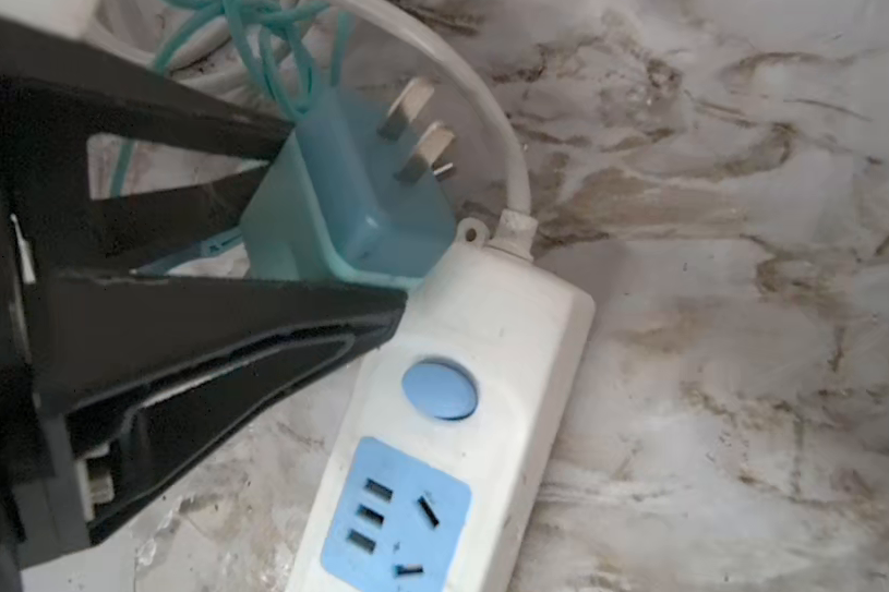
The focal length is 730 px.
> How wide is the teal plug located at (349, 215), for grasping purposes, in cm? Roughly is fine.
4 centimeters
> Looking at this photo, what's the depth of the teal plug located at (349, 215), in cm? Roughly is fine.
16 centimeters
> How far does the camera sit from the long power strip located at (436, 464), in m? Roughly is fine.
0.18 meters
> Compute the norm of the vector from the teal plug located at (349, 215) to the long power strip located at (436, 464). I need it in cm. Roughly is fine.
7 centimeters
